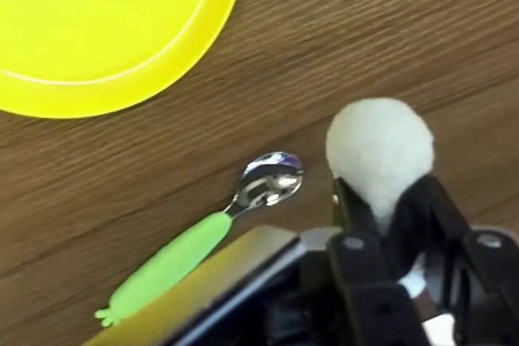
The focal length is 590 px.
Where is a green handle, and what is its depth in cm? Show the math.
Pixel: (176, 259)
Opposite edges: (101, 320), (230, 216)
Span in pixels = sqrt((230 - 101)^2 + (320 - 216)^2) = 166 px
Physical span ≈ 10.4 cm
Depth = focal length * physical span / span in pixels = 590 * 10.4 / 166 = 37.0 cm
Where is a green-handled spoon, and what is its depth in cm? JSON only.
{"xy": [273, 175], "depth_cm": 34.2}
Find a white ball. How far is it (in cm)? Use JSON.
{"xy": [379, 152], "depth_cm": 16.0}
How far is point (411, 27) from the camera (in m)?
0.341
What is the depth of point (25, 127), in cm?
31.9
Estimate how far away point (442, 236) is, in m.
0.139
